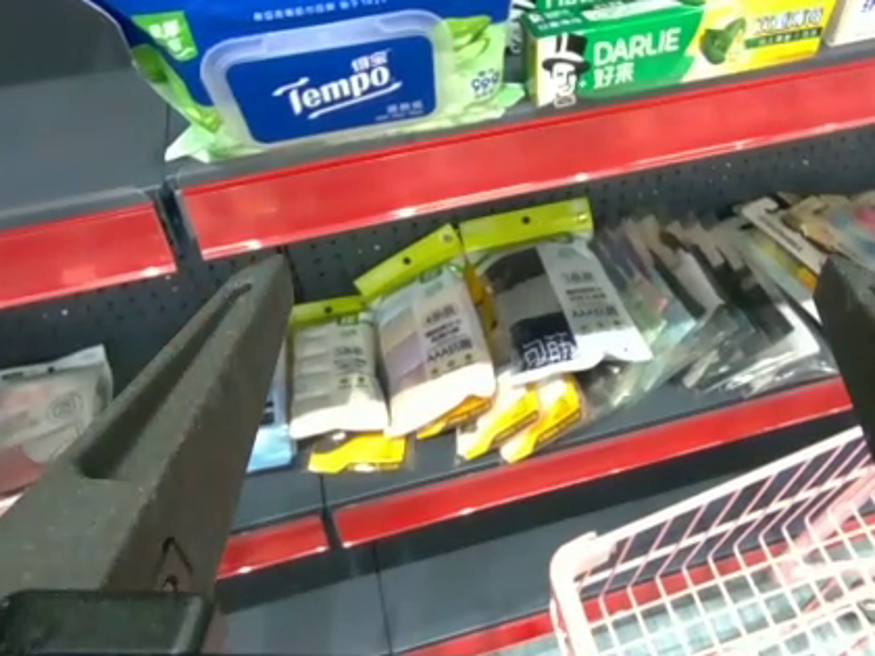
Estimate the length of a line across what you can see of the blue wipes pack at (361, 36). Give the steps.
Physical size ≈ 16.4 cm
Edges: (135, 62), (507, 20)
Size in the image = √((507 − 135)² + (62 − 20)²) = 374 px
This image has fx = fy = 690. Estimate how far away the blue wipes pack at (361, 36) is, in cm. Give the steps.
Depth = focal length × physical size ÷ size in the image = 690 × 16.4 ÷ 374 = 30.3 cm
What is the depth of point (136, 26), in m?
0.275
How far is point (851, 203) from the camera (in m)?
0.845
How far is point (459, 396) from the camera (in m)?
0.658
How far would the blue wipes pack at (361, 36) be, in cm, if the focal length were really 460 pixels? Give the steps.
Depth = focal length × physical size ÷ size in the image = 460 × 16.4 ÷ 374 = 20.2 cm
